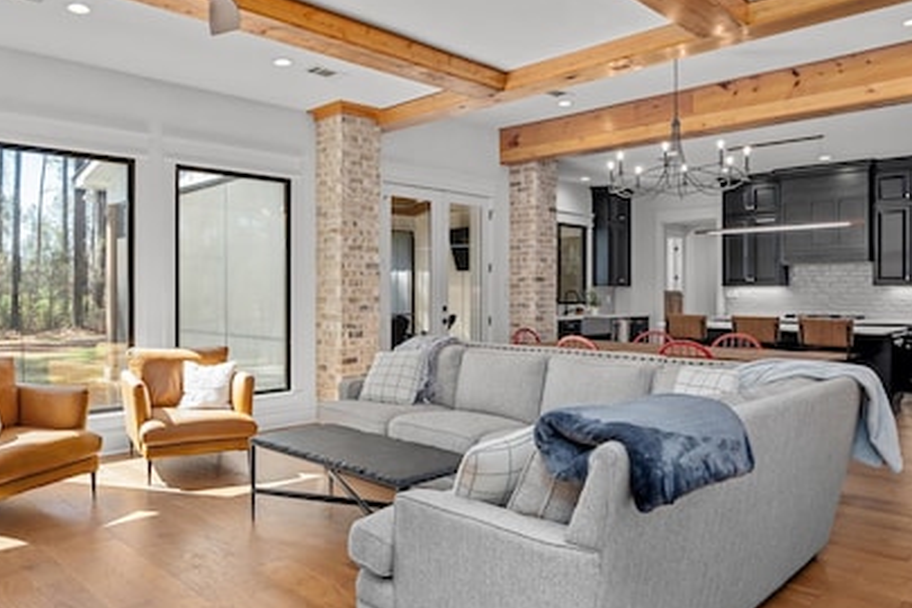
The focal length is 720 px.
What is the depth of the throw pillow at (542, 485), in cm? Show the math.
Endpoints: (538, 453), (510, 510)
Physical size ≈ 18.9 cm
Apparent size = √((538 − 510)² + (510 − 453)²) = 64 px
Depth = focal length × physical size / apparent size = 720 × 18.9 / 64 = 212.6 cm
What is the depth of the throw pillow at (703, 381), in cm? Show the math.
Endpoints: (675, 376), (736, 385)
Physical size ≈ 31.0 cm
Apparent size = √((736 − 675)² + (385 − 376)²) = 62 px
Depth = focal length × physical size / apparent size = 720 × 31.0 / 62 = 360.0 cm
